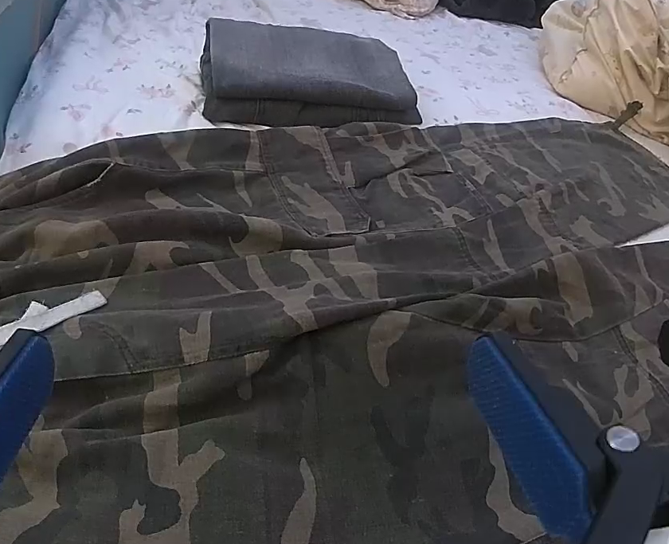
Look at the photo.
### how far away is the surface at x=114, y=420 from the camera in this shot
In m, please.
Approximately 0.261 m

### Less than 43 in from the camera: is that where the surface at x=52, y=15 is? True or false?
True

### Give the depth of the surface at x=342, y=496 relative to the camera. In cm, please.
Approximately 26.2 cm

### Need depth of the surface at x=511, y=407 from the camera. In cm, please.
Approximately 9.7 cm

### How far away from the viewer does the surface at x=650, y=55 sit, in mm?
Approximately 673 mm

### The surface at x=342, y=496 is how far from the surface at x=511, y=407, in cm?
Approximately 19.5 cm

